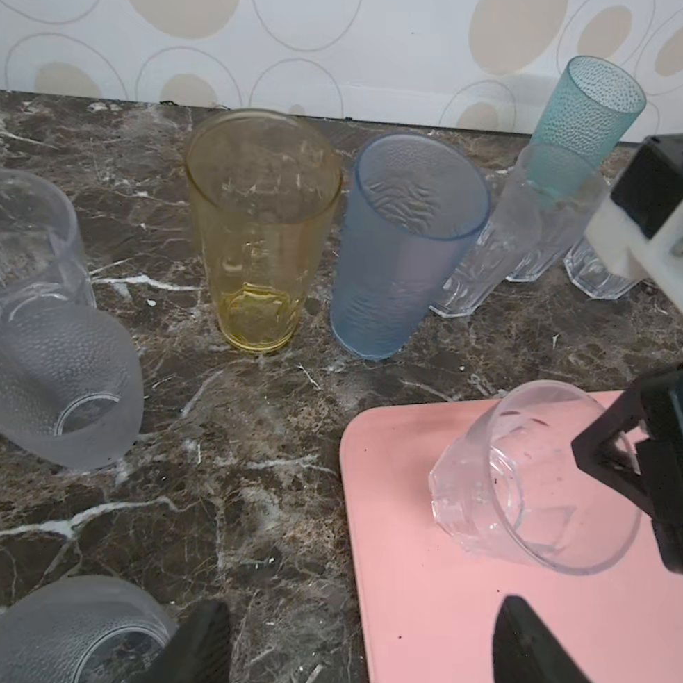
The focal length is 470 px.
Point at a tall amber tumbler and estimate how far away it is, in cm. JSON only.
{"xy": [263, 234], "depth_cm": 23.9}
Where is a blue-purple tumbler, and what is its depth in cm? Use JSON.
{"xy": [404, 248], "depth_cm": 25.8}
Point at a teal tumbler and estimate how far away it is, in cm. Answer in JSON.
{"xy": [588, 117], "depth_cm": 41.9}
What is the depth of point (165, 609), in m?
0.266
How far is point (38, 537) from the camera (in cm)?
26.9
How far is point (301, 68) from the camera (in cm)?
49.0
